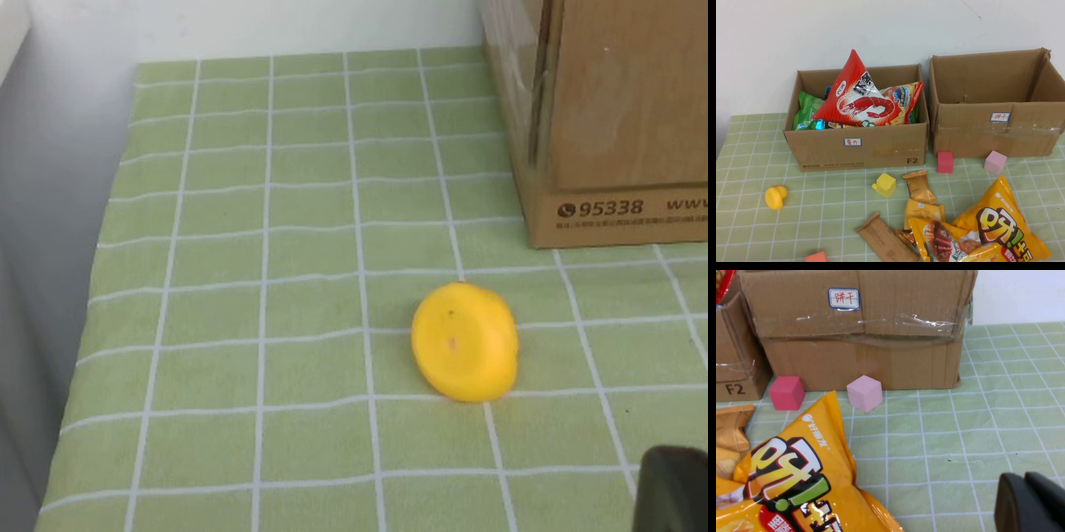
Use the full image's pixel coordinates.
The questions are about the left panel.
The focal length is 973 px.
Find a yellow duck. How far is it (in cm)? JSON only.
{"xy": [466, 340], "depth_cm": 36.8}
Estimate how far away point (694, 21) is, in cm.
36.6
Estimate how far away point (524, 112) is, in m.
0.435
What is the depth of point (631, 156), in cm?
40.7
